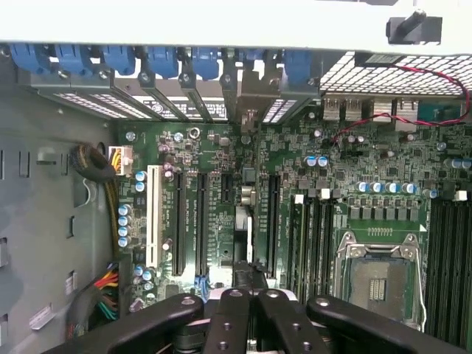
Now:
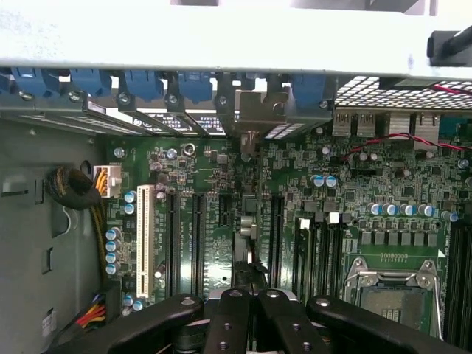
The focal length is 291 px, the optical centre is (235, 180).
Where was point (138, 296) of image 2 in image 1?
[147, 266]
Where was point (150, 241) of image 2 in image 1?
[159, 216]
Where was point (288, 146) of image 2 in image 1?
[284, 130]
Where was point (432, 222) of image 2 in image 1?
[414, 199]
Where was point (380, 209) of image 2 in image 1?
[367, 186]
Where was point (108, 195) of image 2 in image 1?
[121, 173]
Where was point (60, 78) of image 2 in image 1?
[92, 60]
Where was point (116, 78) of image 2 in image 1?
[139, 59]
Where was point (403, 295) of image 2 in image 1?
[388, 265]
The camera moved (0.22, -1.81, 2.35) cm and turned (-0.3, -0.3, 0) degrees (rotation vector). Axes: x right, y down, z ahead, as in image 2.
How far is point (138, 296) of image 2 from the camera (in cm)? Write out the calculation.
Same point in image 1: (147, 266)
Lens distortion: small
Without the rotation = (147, 266) rotated by (0.3, 0.3, 0) degrees = (149, 264)
Disparity in y = 264 - 296 = -32 px
Pixels from centre = 264 - 180 = 84 px
Depth = (focal length × move down - pixels from centre × move ahead) / disparity = (291 × (-1.81) - 84 × 2.35) / (-32) = (-526.71 - 197.4) / (-32) = -724.11 / (-32) = 22.6 cm
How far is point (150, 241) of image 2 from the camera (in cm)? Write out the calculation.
Same point in image 1: (159, 216)
Lens distortion: small
Without the rotation = (159, 216) rotated by (0.3, 0.3, 0) degrees = (161, 214)
Disparity in y = 214 - 241 = -27 px
Pixels from centre = 214 - 180 = 34 px
Depth = (focal length × move down - pixels from centre × move ahead) / disparity = (291 × (-1.81) - 34 × 2.35) / (-27) = (-526.71 - 79.9) / (-27) = -606.61 / (-27) = 22.5 cm
